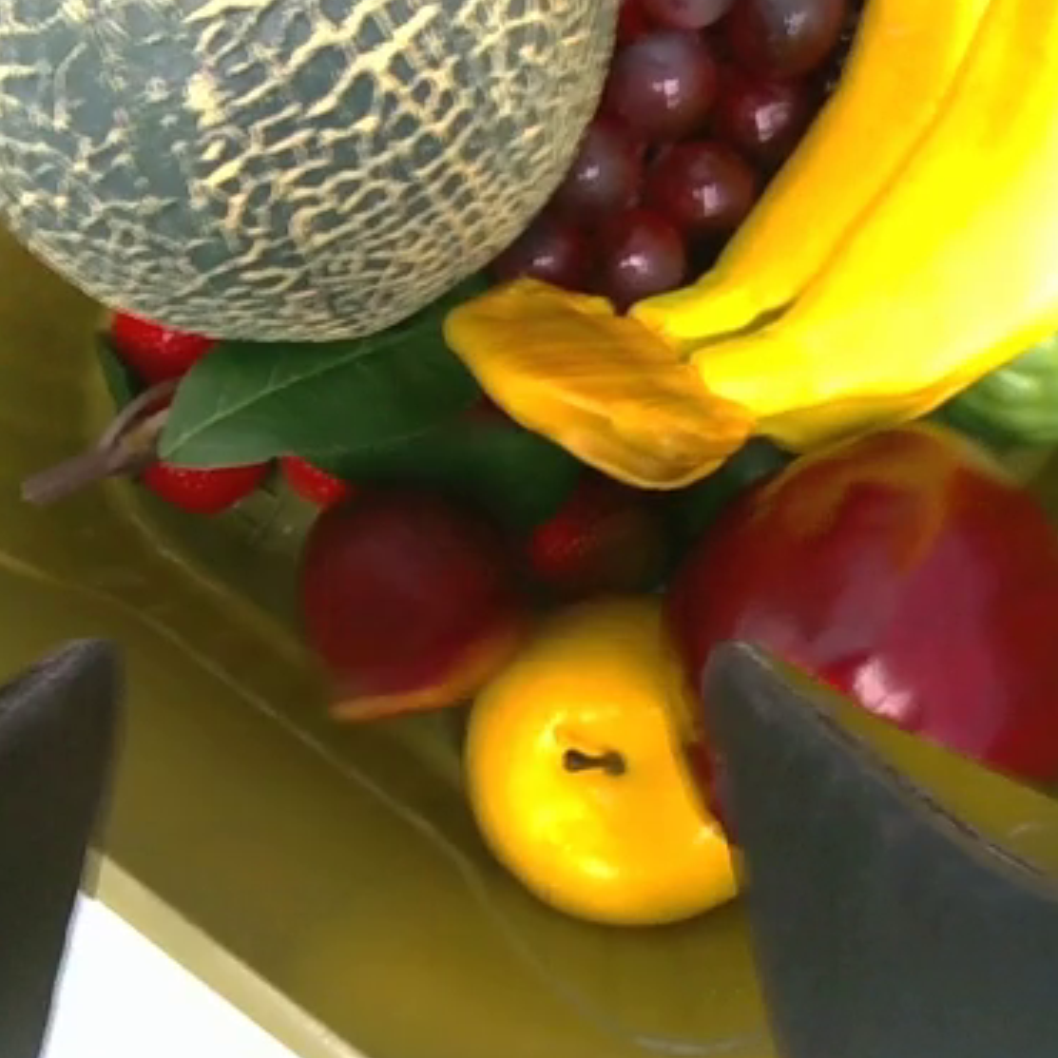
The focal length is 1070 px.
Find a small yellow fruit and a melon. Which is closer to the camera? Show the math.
Small yellow fruit: pixel (588, 808), depth ≈ 24.0 cm
Melon: pixel (260, 124), depth ≈ 15.1 cm
Comparison: 15.1 < 24.0
Closer to the camera: melon
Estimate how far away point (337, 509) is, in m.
0.253
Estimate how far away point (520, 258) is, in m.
0.219
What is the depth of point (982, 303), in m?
0.177
